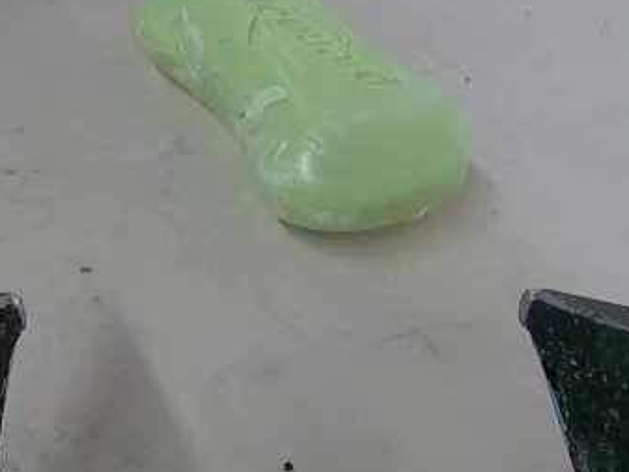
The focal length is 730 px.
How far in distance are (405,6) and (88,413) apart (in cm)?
17.4

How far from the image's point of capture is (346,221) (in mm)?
146

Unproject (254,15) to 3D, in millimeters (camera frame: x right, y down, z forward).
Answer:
(-14, -50, 168)

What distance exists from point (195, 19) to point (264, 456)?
104 millimetres

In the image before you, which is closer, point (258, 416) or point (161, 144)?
point (258, 416)

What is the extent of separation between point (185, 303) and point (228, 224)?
2.4cm

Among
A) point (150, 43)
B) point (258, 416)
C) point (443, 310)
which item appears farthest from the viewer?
point (150, 43)

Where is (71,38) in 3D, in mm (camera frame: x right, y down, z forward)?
(-64, -53, 190)

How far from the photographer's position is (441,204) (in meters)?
0.157

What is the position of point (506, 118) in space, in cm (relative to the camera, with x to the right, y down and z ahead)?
(4.9, -3.1, 20.3)

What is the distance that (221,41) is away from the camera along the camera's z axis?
165mm

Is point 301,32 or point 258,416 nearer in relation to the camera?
point 258,416

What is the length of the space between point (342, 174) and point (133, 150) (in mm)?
50

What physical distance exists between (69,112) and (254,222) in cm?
5.4

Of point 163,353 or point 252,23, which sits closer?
point 163,353

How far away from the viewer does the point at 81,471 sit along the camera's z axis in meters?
0.105

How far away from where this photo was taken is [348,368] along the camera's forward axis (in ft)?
0.429

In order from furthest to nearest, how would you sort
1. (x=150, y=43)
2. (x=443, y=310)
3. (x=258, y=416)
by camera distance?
1. (x=150, y=43)
2. (x=443, y=310)
3. (x=258, y=416)

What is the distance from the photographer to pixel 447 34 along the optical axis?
23.1 centimetres

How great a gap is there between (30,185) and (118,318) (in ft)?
0.132

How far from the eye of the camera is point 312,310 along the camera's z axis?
139 millimetres

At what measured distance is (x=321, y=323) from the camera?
0.137 m

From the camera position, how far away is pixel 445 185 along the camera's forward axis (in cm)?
15.4
